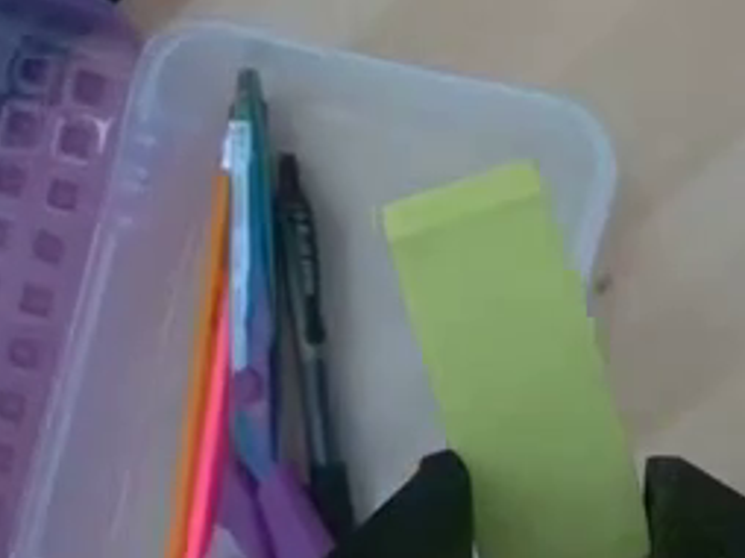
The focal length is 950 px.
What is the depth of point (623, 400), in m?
0.25
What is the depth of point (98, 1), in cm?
25.7
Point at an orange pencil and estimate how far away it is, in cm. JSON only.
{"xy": [189, 450], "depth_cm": 27.0}
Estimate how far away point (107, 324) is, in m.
0.26
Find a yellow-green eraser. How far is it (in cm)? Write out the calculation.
Location: (514, 383)
Endpoints: (440, 406), (603, 358)
Size in pixels = √((603 − 440)² + (406 − 358)²) = 170 px
Actual size ≈ 1.9 cm
Depth = focal length × actual size ÷ size in pixels = 950 × 1.9 ÷ 170 = 10.6 cm
